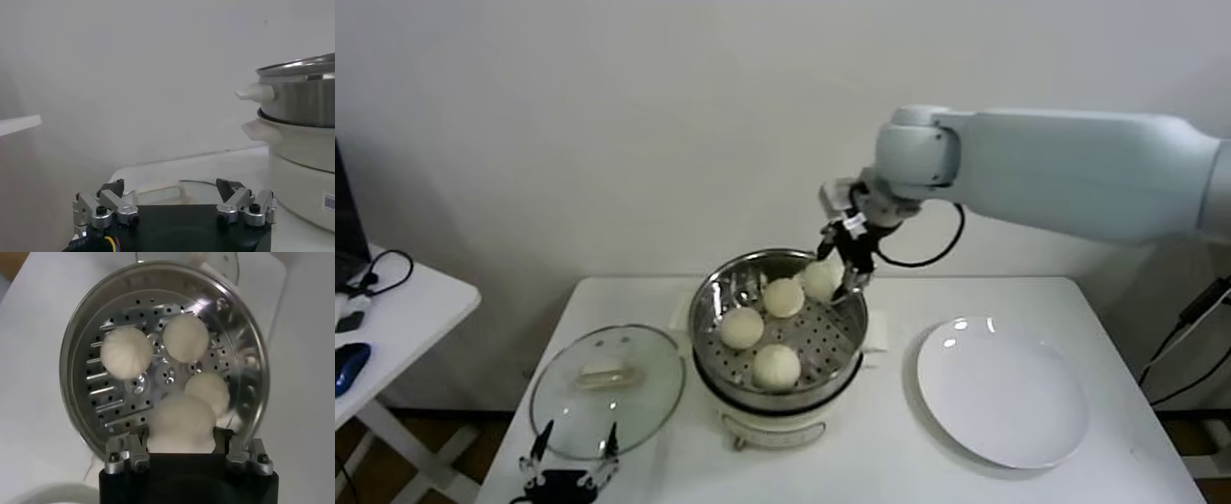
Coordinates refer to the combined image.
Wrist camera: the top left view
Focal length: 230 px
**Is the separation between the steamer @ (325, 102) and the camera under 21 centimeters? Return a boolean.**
False

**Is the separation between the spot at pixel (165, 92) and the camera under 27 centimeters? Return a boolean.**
False

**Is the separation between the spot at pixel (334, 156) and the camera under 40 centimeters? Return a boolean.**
True

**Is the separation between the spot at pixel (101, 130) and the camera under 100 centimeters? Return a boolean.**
True

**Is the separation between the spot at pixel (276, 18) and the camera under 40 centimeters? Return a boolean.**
False

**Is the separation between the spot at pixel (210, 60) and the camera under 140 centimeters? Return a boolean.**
True

